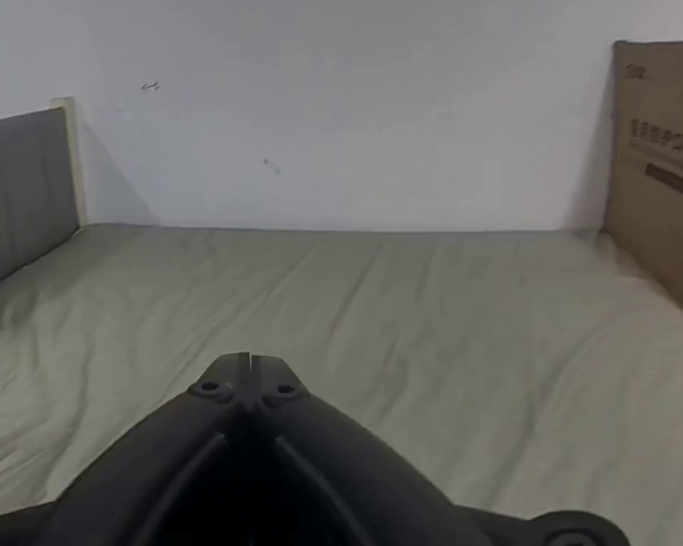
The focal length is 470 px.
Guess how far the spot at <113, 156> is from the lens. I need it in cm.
Its depth is about 119.5 cm.
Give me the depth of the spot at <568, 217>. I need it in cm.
121.0 cm from the camera.
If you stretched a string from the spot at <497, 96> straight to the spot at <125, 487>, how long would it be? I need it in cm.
My estimate is 119.6 cm.
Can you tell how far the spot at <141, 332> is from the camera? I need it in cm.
About 73.8 cm.
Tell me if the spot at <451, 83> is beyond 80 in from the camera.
no
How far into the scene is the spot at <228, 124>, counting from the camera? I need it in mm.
Depth: 1144 mm.
